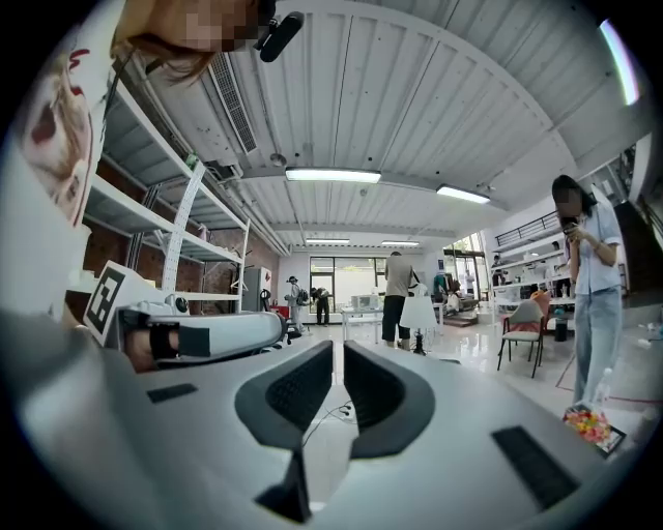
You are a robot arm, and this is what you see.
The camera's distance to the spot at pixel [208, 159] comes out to 1.4 metres.
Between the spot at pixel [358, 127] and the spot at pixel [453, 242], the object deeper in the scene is the spot at pixel [453, 242].
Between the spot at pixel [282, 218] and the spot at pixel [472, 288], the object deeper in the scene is the spot at pixel [472, 288].
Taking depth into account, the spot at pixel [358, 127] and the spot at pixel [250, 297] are 2.9 metres apart.
